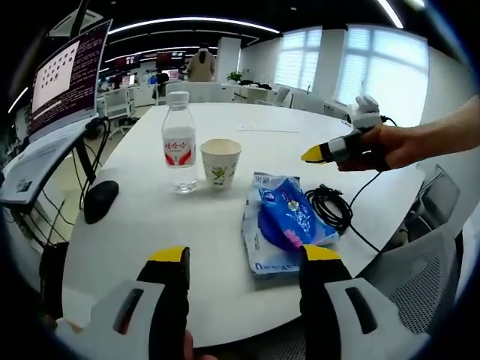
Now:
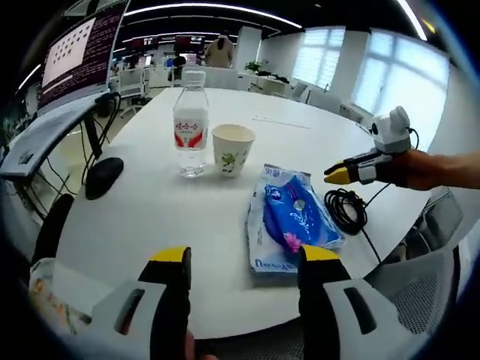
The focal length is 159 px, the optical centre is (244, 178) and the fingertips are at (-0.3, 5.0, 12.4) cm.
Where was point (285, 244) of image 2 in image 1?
[283, 245]
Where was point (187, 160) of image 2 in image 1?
[179, 178]
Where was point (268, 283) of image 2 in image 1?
[269, 285]
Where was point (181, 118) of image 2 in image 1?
[170, 138]
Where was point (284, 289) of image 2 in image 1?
[286, 289]
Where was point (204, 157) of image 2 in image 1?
[195, 173]
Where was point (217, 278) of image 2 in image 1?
[219, 285]
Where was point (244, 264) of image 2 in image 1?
[245, 269]
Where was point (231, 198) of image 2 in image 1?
[225, 209]
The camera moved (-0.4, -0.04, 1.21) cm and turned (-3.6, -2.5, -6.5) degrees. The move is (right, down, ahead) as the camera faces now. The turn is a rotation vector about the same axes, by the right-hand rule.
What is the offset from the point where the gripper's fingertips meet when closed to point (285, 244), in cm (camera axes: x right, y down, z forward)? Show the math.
In image 1: (283, 245)
Lens distortion: small
Without the rotation = (283, 245) rotated by (3.6, 2.5, 6.5) degrees = (282, 238)
Disparity in y = 238 - 244 = -6 px, too small to triangulate
Estimated depth ≈ 19.2 cm
Right of the camera ≈ 5.4 cm
Down from the camera ≈ 8.7 cm
From the fingertips = (right, down, depth) - fingertips = (5.4, 8.7, 19.2) - (-0.3, 5.0, 12.4) = (5.7, 3.7, 6.8) cm
Between the fingers? no
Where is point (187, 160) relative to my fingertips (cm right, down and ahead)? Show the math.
In image 1: (179, 178)
Lens distortion: small
Without the rotation = (179, 178) rotated by (3.6, 2.5, 6.5) degrees = (188, 161)
Disparity in x = 188 - 187 = 1 px, too small to triangulate
Estimated depth ≈ 24.2 cm
Right of the camera ≈ -9.2 cm
Down from the camera ≈ -2.9 cm
From the fingertips = (right, down, depth) - fingertips = (-9.2, -2.9, 24.2) - (-0.3, 5.0, 12.4) = (-8.9, -7.9, 11.8) cm
Between the fingers? no
